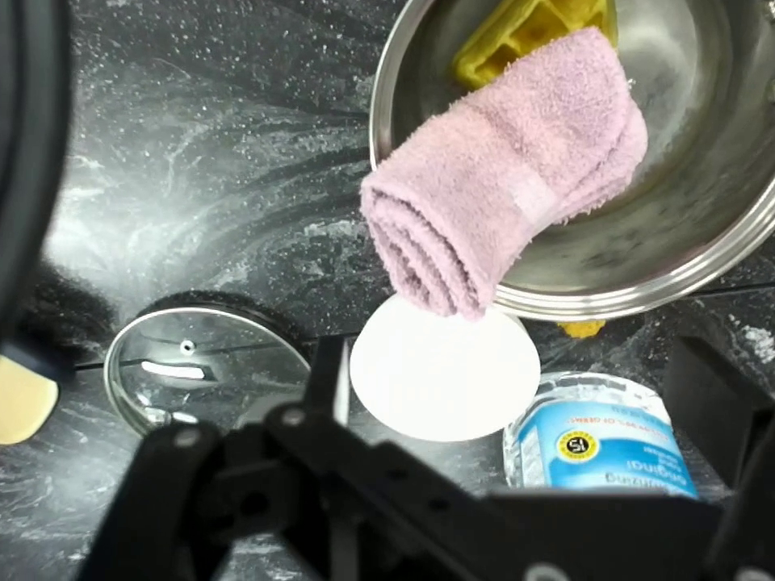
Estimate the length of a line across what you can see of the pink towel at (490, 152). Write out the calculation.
Physical span ≈ 6.6 cm
Opposite edges: (451, 108), (553, 222)
Span in pixels = √((553 − 451)² + (222 − 108)²) = 153 px
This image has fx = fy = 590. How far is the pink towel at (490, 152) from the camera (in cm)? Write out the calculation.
Distance = focal length × physical span ÷ span in pixels = 590 × 6.6 ÷ 153 = 25.5 cm
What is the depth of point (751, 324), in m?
0.39
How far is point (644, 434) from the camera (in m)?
0.37
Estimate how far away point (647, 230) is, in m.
0.31
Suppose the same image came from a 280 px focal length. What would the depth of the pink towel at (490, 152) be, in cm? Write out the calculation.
Distance = focal length × physical span ÷ span in pixels = 280 × 6.6 ÷ 153 = 12.1 cm
